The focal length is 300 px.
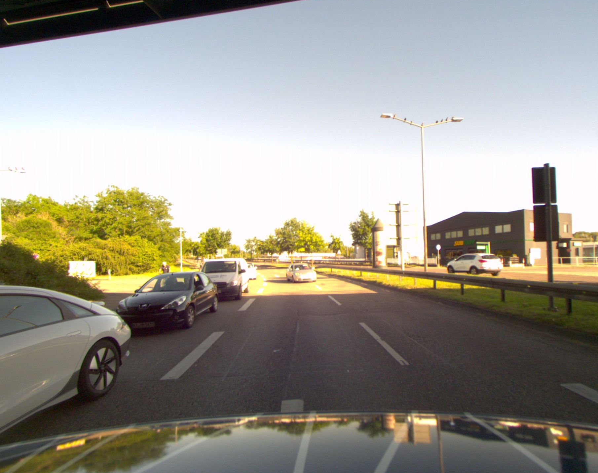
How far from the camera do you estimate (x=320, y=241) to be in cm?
4813

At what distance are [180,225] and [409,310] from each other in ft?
198

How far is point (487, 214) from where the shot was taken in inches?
1671

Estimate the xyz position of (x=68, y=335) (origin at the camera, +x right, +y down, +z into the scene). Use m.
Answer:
(-2.61, 1.13, 3.48)

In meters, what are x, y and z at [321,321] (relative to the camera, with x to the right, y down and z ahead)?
(0.65, 2.32, 7.99)

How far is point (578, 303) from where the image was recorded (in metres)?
5.38

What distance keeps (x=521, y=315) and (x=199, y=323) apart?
27.7ft

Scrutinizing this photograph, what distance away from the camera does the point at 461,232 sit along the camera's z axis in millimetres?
46652

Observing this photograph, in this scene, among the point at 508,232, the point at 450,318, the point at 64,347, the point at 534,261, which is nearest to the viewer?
the point at 64,347

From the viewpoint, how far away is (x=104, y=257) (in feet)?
134

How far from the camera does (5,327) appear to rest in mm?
3018

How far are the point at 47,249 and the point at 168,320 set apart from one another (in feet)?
149

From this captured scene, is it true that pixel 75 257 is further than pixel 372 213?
No

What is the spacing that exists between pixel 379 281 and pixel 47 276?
1547 centimetres

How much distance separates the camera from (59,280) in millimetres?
13529

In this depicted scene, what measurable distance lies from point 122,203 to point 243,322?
5407 centimetres

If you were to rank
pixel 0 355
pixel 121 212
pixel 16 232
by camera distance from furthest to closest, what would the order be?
1. pixel 121 212
2. pixel 16 232
3. pixel 0 355

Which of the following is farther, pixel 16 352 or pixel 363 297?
pixel 363 297

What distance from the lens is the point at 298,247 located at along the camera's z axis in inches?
1965

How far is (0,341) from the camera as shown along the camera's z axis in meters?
2.85

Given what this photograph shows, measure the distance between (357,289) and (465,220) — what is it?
1504 inches

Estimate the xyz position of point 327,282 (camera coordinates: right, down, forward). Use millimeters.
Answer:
(2116, 3301, 20883)

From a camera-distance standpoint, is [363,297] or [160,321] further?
[363,297]
